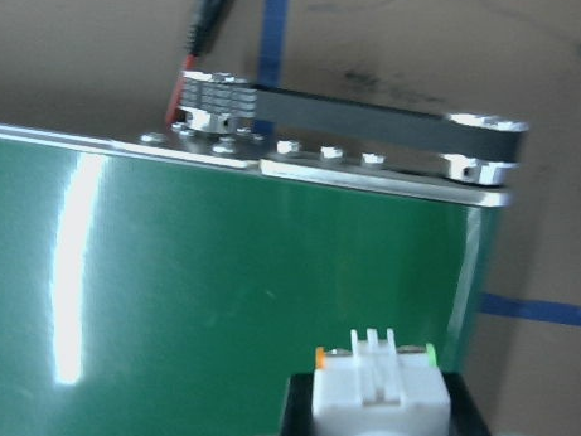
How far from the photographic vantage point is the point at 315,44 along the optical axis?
0.243 metres

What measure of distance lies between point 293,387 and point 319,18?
15.5 cm

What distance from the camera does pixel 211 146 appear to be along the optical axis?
0.198 m

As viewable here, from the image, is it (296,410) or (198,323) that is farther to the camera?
(198,323)

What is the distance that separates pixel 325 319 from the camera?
7.77 inches

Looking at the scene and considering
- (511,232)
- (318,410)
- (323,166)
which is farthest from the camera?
(511,232)

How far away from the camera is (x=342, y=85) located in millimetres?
246

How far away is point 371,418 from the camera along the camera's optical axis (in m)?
0.134

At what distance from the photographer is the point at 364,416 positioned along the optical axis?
134mm

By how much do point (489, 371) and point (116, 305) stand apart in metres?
0.174

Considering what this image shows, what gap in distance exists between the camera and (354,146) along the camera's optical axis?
8.81 inches

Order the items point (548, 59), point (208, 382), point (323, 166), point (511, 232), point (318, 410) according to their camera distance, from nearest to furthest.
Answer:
point (318, 410) < point (323, 166) < point (208, 382) < point (548, 59) < point (511, 232)

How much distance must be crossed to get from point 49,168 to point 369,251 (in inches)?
4.25

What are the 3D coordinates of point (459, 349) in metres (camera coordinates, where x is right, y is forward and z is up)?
(0.057, 0.196, -0.045)

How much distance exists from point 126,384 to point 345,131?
11.9cm

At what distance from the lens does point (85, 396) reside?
218 millimetres

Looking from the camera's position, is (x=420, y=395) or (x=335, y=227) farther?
(x=335, y=227)

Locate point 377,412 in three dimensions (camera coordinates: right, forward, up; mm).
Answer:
(20, 134, -44)

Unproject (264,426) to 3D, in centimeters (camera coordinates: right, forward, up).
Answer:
(-0.9, 21.1, -7.4)

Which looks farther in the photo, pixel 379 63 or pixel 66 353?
pixel 379 63

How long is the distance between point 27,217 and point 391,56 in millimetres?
152

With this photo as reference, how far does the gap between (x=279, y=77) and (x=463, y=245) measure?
0.112 metres

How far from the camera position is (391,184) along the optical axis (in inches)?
7.17
